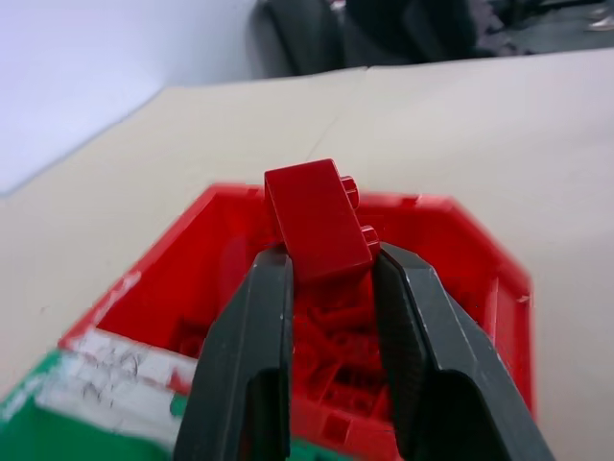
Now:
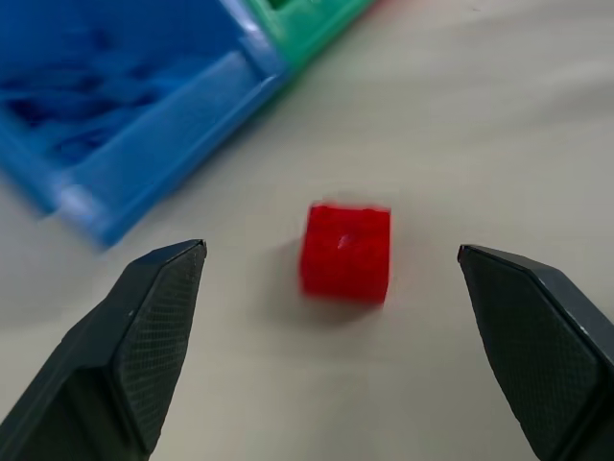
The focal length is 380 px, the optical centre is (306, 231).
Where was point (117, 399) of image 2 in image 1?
on the gripper
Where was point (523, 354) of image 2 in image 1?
on the gripper
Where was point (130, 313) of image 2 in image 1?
on the gripper
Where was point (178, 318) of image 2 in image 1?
on the gripper
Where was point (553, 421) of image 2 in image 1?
on the gripper
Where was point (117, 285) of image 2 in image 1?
on the gripper
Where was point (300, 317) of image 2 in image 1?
out of view
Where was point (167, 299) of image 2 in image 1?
on the gripper
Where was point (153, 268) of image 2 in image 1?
on the gripper
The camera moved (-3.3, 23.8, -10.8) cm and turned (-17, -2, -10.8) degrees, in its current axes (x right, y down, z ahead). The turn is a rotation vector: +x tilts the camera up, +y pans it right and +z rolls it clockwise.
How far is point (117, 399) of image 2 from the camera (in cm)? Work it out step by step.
In image 1: it moves with the camera, so can't triangulate
Depth ≈ 5.9 cm
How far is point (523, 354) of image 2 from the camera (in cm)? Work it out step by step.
In image 1: it moves with the camera, so can't triangulate
Depth ≈ 7.2 cm
